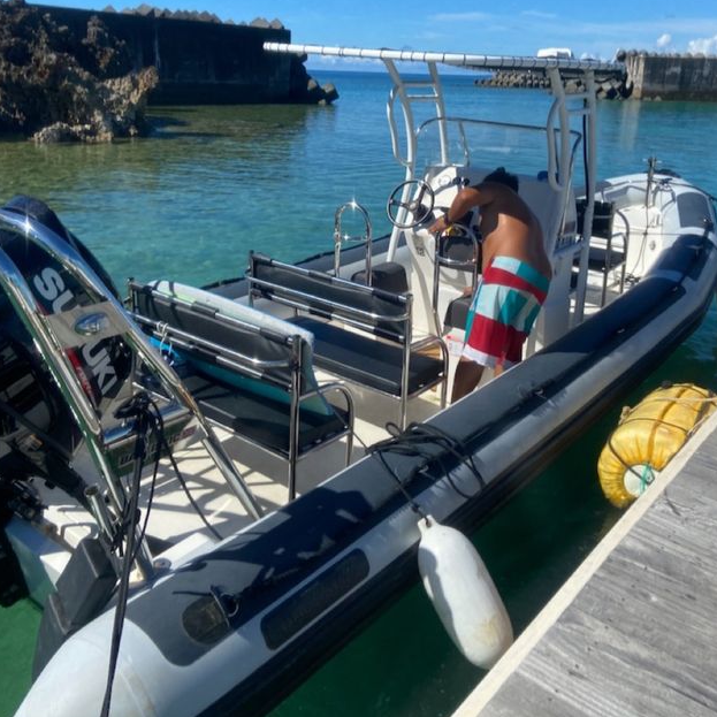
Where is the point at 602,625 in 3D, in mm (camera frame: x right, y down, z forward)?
(707, 774, 2176)

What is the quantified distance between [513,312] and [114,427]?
6.99 feet

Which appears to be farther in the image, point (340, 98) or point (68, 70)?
point (340, 98)

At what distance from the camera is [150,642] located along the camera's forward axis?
203cm

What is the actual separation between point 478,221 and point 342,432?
1.81m

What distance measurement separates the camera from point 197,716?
6.74 ft

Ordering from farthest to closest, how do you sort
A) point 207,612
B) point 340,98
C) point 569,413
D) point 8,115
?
point 340,98 → point 8,115 → point 569,413 → point 207,612

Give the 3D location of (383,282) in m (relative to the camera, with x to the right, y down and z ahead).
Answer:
(0.15, -0.46, 4.54)

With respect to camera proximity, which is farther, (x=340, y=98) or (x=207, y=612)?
(x=340, y=98)

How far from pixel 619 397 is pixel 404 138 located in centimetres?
1543

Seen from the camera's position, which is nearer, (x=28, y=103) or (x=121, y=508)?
(x=121, y=508)

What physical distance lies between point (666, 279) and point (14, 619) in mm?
4158

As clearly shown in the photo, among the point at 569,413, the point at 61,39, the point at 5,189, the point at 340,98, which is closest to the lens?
the point at 569,413

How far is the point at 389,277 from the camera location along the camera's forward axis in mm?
4570

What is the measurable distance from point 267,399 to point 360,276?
172 centimetres

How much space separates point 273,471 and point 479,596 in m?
1.22

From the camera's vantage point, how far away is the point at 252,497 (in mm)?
2579

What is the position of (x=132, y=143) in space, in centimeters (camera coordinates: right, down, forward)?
(-568, -542, 1900)

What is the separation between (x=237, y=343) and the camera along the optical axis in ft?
9.32

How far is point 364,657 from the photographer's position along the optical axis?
3.01 metres

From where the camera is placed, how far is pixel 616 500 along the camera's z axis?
3.65 meters

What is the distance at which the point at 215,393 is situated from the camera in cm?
319

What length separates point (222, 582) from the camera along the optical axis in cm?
221
